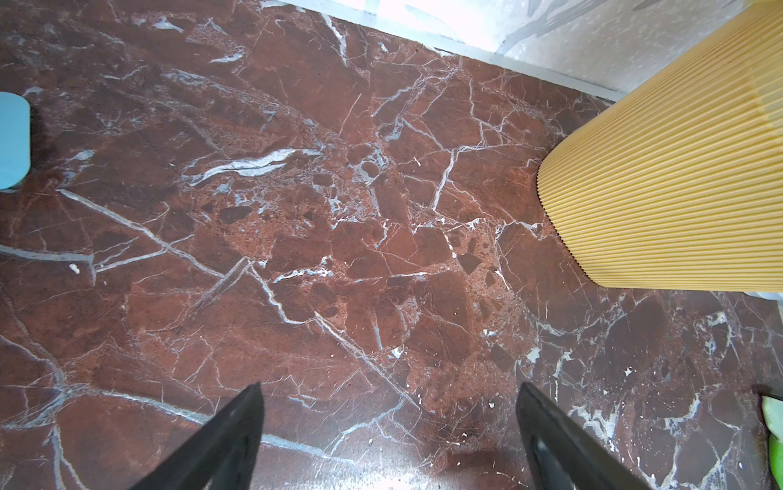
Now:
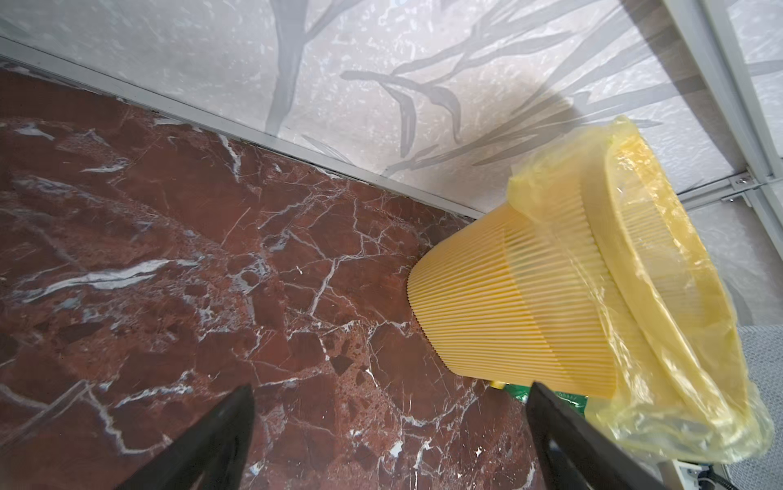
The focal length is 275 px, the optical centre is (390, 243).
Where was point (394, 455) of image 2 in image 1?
[531, 360]
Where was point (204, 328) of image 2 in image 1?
[335, 217]
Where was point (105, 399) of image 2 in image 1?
[264, 274]
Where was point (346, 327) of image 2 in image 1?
[472, 225]
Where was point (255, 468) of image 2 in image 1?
[396, 352]
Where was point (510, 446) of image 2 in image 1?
[668, 371]
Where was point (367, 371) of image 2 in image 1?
[497, 273]
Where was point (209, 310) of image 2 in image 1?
[337, 200]
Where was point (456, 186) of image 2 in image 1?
[597, 55]
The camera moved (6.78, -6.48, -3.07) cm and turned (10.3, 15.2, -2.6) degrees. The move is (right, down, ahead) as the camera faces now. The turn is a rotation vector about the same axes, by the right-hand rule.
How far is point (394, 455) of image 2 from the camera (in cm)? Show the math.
Match in image 1: (531, 360)
Lens distortion: small, but non-square pixels can throw off triangulation
Depth by eye ≈ 36.2 cm
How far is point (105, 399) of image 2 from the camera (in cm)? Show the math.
Match in image 1: (264, 274)
Lens distortion: small, but non-square pixels can throw off triangulation
Depth by eye ≈ 24.1 cm
